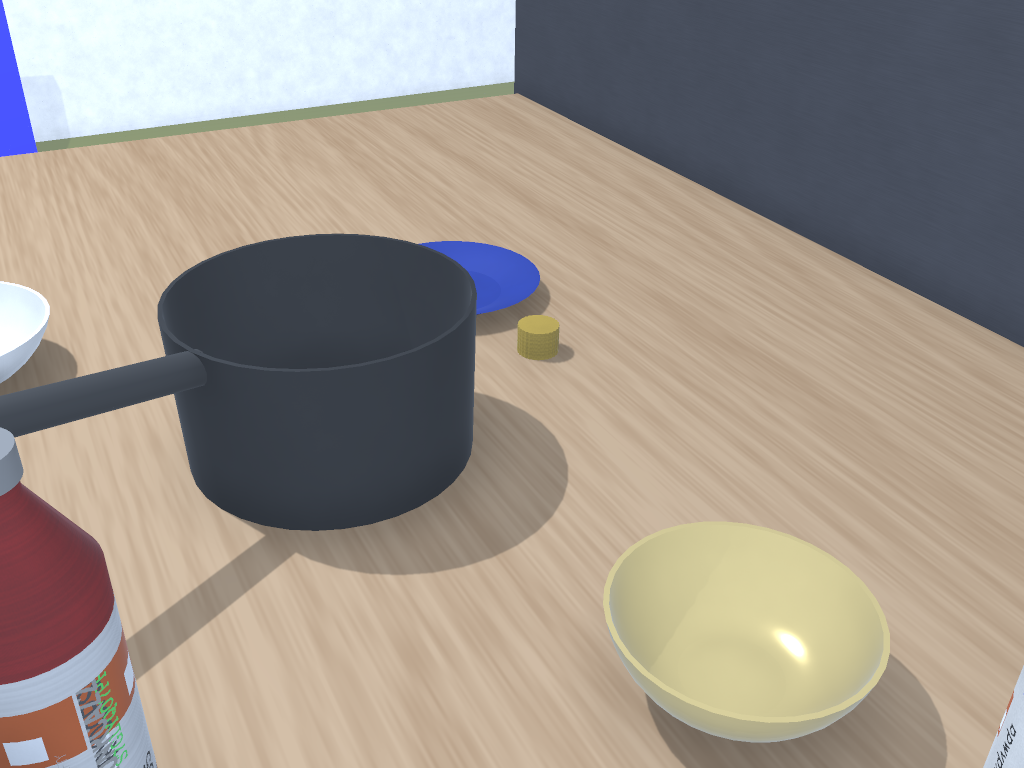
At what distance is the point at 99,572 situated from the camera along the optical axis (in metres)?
0.374

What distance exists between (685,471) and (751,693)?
196mm

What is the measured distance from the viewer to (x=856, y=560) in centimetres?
59.6

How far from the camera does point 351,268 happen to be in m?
0.730

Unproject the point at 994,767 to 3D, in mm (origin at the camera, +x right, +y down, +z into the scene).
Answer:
(187, 149, 385)

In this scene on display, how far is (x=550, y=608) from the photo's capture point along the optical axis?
55.6cm

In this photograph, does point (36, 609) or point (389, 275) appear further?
point (389, 275)

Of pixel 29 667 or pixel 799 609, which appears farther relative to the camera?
pixel 799 609

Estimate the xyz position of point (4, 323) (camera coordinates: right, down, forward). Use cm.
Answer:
(-40.8, -4.9, 79.7)

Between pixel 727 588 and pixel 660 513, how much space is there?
0.093 metres

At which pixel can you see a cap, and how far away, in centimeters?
(538, 337), 78.8 centimeters

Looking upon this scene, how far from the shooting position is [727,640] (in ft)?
1.746

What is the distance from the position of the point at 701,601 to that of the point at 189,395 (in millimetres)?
321

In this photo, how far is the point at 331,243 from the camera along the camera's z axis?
721 mm

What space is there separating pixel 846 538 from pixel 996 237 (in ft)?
1.205

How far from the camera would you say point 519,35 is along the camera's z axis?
1.460 metres

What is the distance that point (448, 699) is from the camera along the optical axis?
19.66 inches
